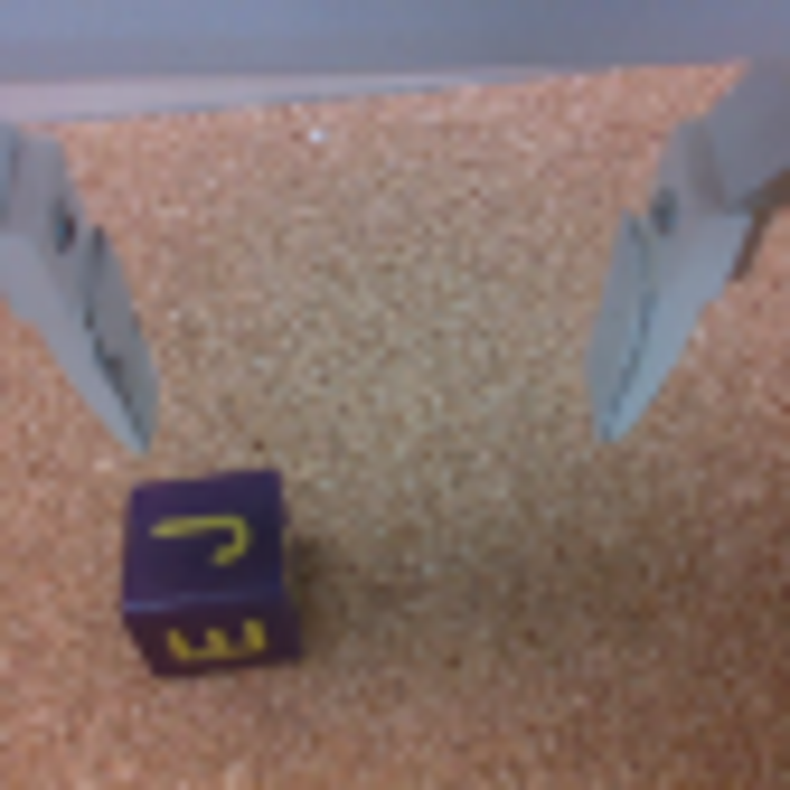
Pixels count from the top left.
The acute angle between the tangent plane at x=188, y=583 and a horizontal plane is 4°.
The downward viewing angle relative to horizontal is 51°.
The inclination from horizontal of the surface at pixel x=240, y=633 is 87°.
